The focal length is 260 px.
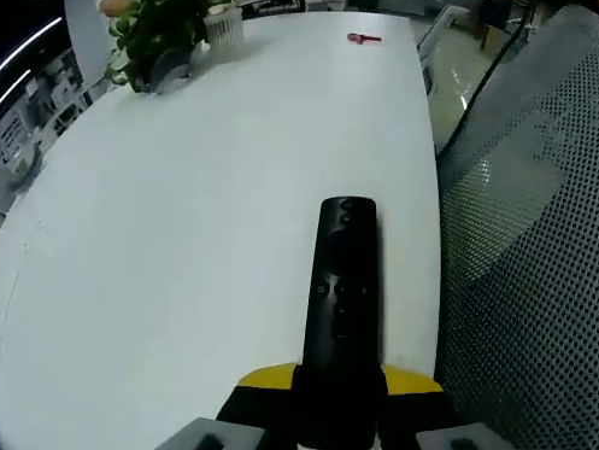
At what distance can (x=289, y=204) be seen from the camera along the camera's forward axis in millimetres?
193

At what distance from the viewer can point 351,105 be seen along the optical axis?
27.7 centimetres

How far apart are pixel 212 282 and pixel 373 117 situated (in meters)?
0.229

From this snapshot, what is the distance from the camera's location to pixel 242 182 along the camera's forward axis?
0.707 ft

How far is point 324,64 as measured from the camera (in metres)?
0.383

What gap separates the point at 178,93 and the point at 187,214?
1.123 ft

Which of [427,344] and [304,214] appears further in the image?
[304,214]

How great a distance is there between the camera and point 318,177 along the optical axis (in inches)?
8.13

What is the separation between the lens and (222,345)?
136 mm

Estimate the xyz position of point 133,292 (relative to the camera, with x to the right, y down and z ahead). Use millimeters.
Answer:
(-134, 49, 165)

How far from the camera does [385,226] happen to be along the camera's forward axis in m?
0.170

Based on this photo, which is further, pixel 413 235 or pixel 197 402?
pixel 413 235

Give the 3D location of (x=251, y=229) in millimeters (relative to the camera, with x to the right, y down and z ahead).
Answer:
(-35, 3, 184)

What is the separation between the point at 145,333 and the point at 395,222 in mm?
197

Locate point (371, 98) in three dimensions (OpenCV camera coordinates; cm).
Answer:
(8.6, -16.3, 28.6)

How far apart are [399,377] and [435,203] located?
0.140 metres

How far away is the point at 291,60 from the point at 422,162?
356 millimetres

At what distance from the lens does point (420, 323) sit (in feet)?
0.414

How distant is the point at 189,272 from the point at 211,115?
231 millimetres

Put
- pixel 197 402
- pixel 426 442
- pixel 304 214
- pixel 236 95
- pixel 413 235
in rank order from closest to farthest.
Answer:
pixel 426 442, pixel 197 402, pixel 413 235, pixel 304 214, pixel 236 95

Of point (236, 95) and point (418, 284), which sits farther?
point (236, 95)

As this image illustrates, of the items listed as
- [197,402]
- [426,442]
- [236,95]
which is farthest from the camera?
[236,95]

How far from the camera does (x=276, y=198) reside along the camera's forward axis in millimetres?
199
